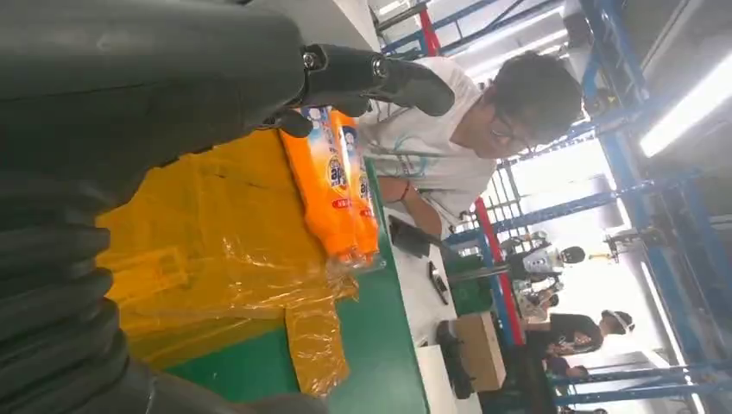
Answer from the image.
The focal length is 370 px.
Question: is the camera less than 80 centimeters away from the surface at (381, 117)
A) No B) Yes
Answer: A) No

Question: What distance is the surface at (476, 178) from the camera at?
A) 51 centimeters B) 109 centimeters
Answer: B) 109 centimeters

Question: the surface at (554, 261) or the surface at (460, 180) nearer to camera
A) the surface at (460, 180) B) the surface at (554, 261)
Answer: A) the surface at (460, 180)

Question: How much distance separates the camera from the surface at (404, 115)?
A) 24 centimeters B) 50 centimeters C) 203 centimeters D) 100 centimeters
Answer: D) 100 centimeters

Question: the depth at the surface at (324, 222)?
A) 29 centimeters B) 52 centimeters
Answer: B) 52 centimeters

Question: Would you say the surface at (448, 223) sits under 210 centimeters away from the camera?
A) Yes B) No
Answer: A) Yes

